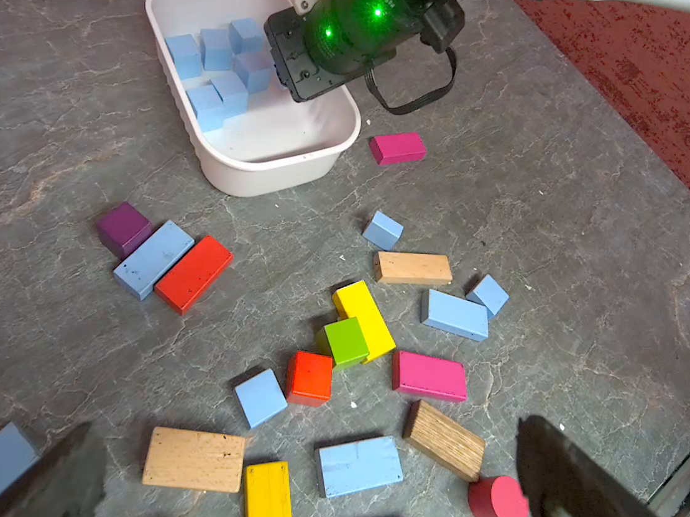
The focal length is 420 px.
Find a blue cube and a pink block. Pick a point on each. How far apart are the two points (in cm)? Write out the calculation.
Blue cube: pixel (185, 51), depth ≈ 44.5 cm
Pink block: pixel (429, 378), depth ≈ 34.8 cm
Gap in the image plane ≈ 36.8 cm
Depth gap = 44.5 − 34.8 = 9.7 cm
Total distance = √(gap in the image plane² + depth gap²) = √(36.8² + 9.7²) = 38.1 cm
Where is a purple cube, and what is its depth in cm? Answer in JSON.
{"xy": [123, 230], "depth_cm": 33.0}
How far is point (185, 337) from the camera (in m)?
0.329
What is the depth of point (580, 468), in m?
0.076
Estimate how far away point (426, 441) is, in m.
0.322
